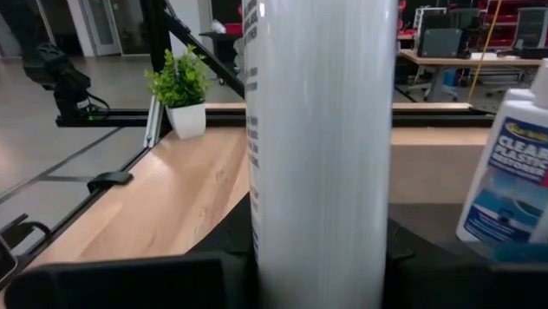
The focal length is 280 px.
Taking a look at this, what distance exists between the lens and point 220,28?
151.60 inches

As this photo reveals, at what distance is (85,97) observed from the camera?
65.8 centimetres

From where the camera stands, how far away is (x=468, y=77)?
3.810 m

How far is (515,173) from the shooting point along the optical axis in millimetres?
231

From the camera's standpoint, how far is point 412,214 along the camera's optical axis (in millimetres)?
343

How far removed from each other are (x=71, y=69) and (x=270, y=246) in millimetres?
744

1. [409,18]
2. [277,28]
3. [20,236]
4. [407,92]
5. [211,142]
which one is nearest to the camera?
[277,28]

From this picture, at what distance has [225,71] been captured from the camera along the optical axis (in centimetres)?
59.1

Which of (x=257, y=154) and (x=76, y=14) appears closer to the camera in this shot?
(x=257, y=154)

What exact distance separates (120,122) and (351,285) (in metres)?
0.697

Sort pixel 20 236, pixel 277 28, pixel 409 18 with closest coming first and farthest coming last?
pixel 277 28 < pixel 20 236 < pixel 409 18

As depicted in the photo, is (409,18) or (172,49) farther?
(409,18)

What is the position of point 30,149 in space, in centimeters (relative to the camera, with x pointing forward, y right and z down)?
(244.9, -212.0, -4.1)

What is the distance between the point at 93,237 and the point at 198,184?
0.479 ft

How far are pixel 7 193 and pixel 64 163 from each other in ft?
1.469

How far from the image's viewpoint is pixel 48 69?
0.584 m

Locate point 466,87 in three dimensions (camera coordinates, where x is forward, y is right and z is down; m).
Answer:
(3.845, 2.670, -0.928)

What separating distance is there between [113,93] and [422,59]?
3.358 m

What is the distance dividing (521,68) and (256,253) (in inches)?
100.71

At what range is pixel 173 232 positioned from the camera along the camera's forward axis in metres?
0.327

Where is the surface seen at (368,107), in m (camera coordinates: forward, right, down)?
(0.054, 0.018, -0.009)

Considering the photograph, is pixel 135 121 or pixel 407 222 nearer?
pixel 407 222

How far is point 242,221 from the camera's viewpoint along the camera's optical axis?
0.077 metres
